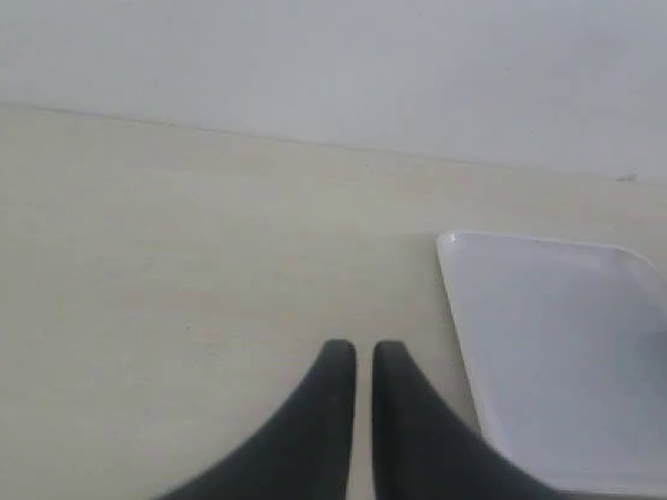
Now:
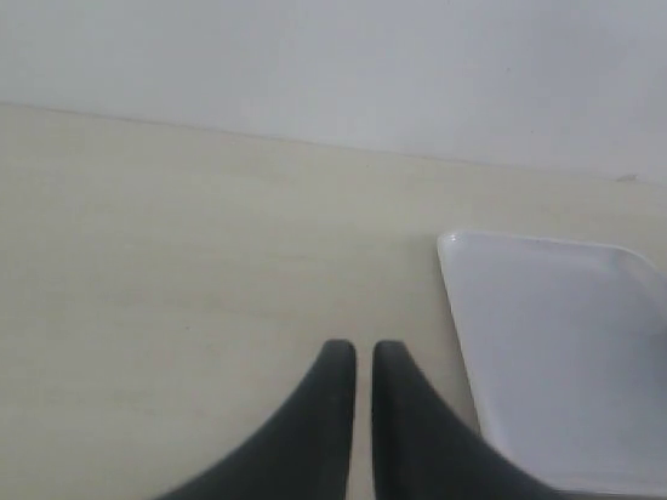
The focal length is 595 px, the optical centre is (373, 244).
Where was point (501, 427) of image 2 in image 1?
[500, 428]
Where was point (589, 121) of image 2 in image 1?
[589, 122]
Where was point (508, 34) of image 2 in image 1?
[508, 35]
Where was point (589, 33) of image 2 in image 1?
[589, 34]
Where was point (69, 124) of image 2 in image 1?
[70, 126]
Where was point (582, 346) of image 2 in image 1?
[582, 346]
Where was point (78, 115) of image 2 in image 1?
[79, 117]
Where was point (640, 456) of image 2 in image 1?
[640, 456]
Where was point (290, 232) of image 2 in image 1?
[290, 233]
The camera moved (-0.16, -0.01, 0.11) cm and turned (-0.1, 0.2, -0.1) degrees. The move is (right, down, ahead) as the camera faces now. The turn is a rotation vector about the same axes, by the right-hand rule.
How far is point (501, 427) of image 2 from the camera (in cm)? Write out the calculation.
In image 1: (500, 428)
Lens distortion: small
Corrected for the turn = (500, 428) rotated by (0.1, -0.2, 0.1) degrees = (497, 427)
Shift in x = 497 - 501 = -4 px, too small to triangulate
Depth by eye: about 37.0 cm
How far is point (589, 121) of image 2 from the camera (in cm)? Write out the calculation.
In image 1: (589, 122)
Lens distortion: small
Corrected for the turn = (589, 122) rotated by (0.1, -0.2, 0.1) degrees = (587, 121)
Shift in x = 587 - 589 = -2 px, too small to triangulate
Depth by eye: about 70.0 cm
